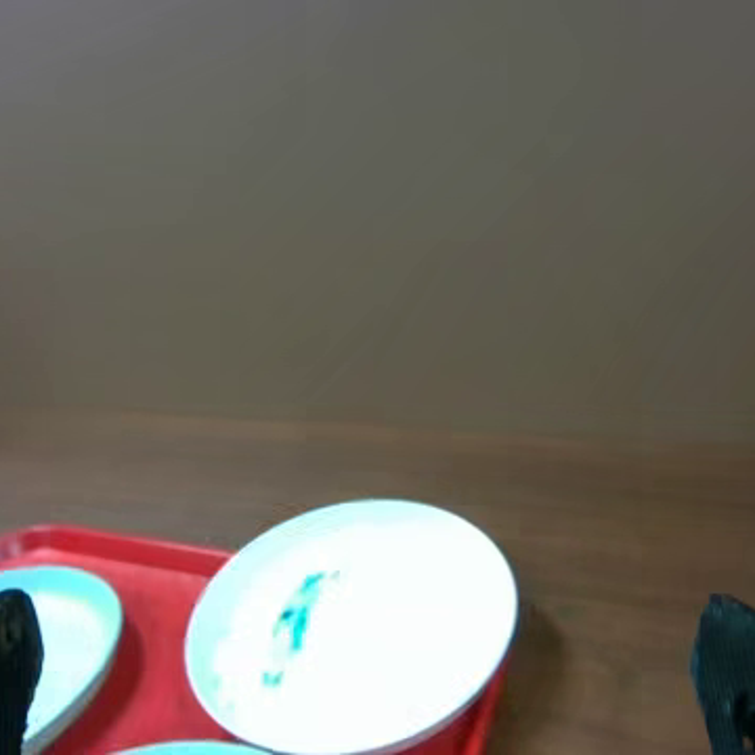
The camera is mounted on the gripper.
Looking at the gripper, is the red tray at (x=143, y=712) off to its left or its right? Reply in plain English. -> Going by the photo, left.
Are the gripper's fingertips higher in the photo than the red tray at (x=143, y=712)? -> Yes.
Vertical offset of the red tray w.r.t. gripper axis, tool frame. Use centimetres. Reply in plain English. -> Around 24.3 cm down, I think.
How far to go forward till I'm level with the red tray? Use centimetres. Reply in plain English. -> About 18.1 cm.
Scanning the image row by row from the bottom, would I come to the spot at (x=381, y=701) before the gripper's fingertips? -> Yes.
